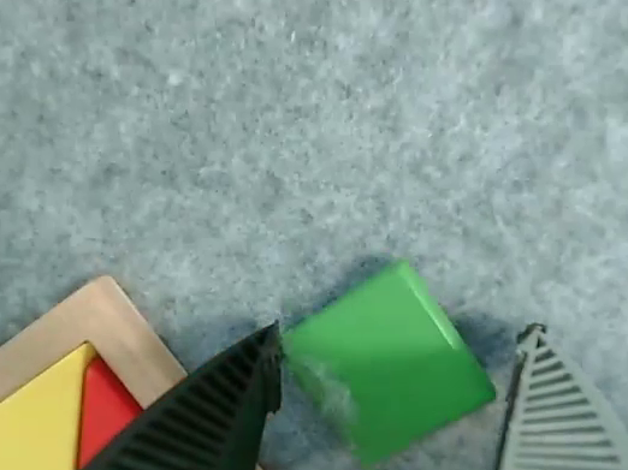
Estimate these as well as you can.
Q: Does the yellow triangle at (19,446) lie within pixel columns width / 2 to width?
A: no
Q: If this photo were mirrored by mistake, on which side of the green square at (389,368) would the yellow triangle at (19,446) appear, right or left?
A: right
